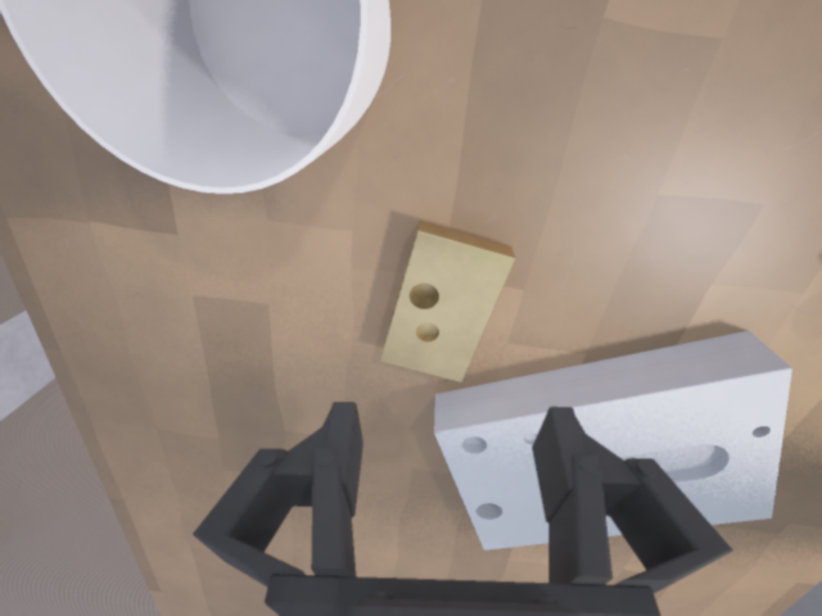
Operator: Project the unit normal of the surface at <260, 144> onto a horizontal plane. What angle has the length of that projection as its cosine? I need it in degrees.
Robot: 5
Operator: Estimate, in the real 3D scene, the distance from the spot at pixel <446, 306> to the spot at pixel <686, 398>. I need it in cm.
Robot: 15.5
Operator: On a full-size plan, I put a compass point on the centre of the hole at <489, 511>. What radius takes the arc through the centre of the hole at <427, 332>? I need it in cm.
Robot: 15.8
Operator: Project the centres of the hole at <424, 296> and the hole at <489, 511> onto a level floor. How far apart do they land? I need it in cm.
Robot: 18.4
